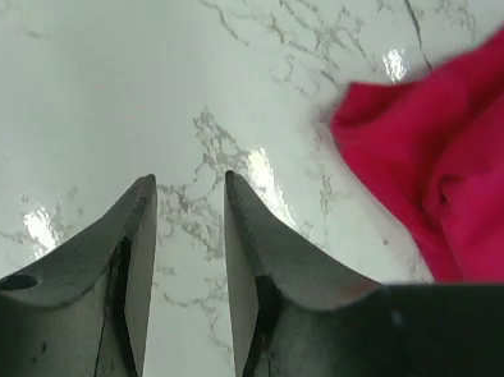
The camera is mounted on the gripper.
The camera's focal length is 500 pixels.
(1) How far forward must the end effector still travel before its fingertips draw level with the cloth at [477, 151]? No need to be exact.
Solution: about 10 cm
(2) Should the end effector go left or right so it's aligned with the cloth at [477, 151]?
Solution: right
